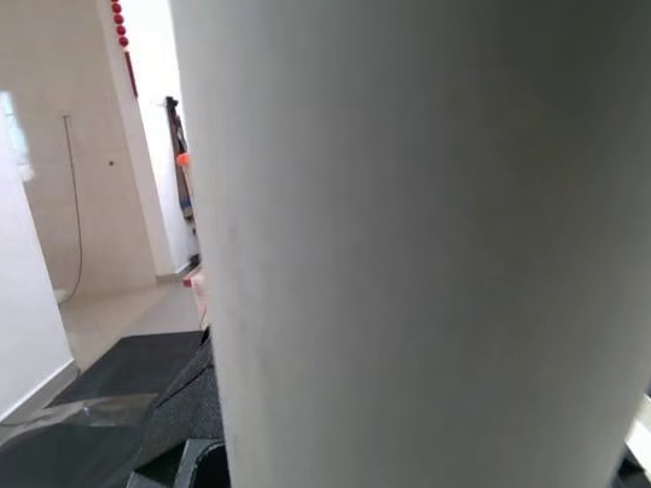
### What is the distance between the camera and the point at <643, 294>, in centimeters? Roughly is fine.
5 cm

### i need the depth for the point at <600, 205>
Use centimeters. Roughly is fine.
4 cm

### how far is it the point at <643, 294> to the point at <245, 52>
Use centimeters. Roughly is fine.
5 cm

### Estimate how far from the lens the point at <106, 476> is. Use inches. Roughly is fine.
20 in

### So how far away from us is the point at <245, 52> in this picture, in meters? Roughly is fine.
0.04 m

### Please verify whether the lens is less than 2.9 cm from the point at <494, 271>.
Nope

